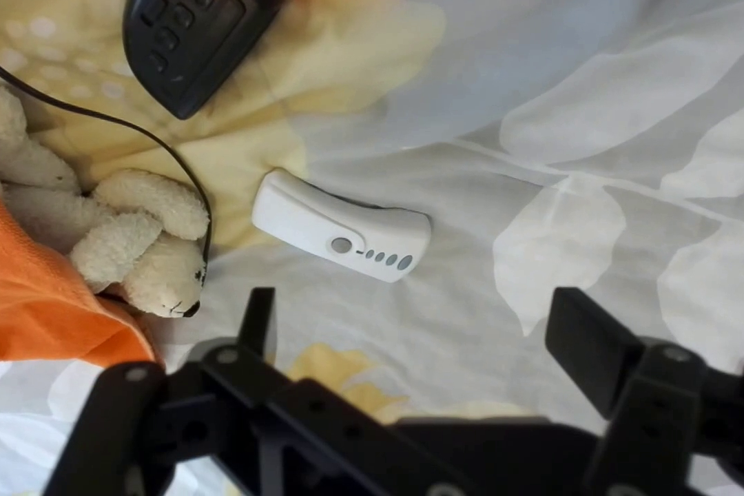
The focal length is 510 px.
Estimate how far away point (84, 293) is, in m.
0.325
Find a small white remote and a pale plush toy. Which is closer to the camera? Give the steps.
Small white remote: pixel (368, 238), depth ≈ 36.2 cm
Pale plush toy: pixel (127, 229), depth ≈ 32.4 cm
Compare the depths: 32.4 < 36.2
Closer to the camera: pale plush toy
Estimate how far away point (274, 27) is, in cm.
28.5
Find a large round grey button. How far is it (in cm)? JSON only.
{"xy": [341, 245], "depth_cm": 36.6}
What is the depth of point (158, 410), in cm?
10.2
